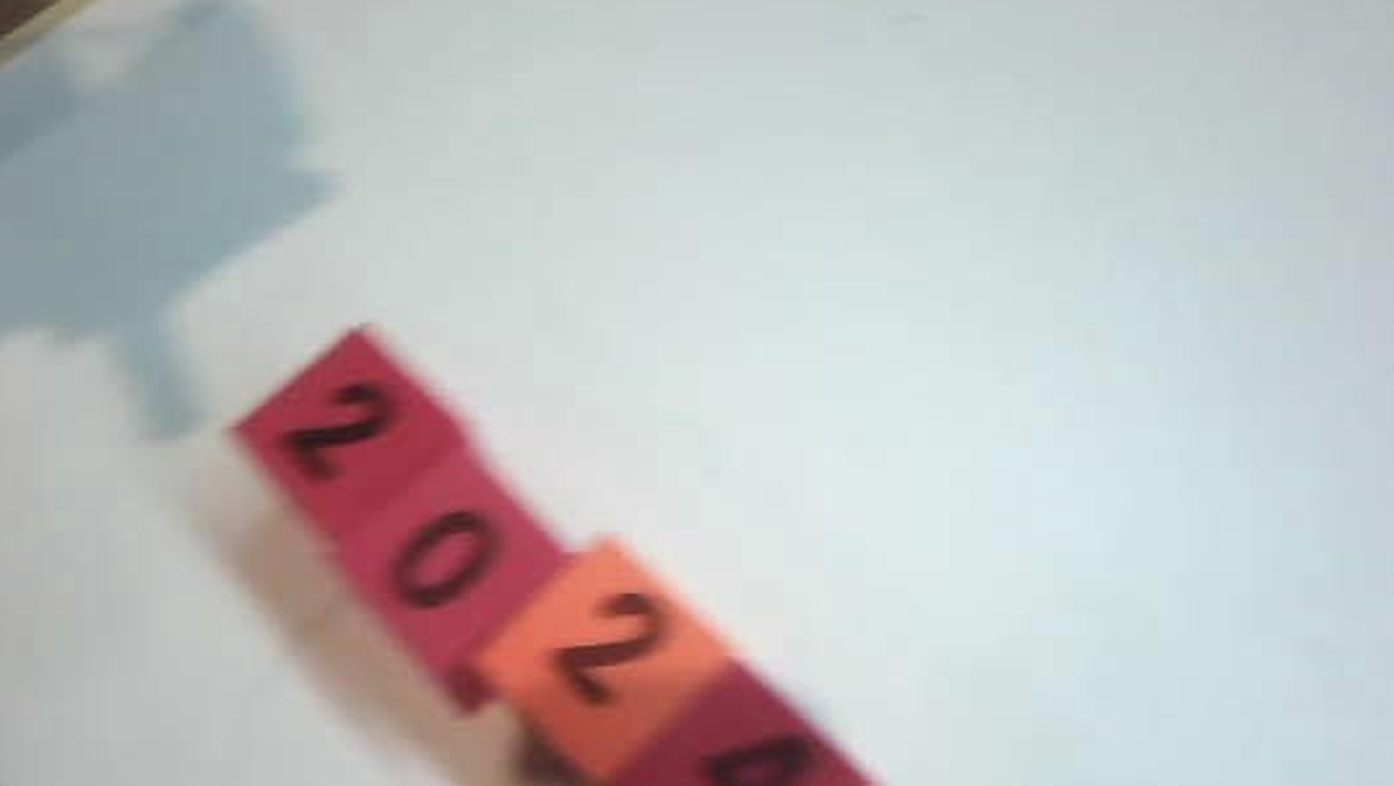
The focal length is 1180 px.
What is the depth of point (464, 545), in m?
0.322
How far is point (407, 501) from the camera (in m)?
0.328
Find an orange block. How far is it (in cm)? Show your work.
Pixel: (602, 654)
Opposite edges: (536, 725), (669, 592)
Size in pixels = √((669 - 536)² + (725 - 592)²) = 188 px
Real size ≈ 4.9 cm
Distance from the camera = focal length × real size / size in pixels = 1180 × 4.9 / 188 = 30.8 cm
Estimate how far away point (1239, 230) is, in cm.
39.9
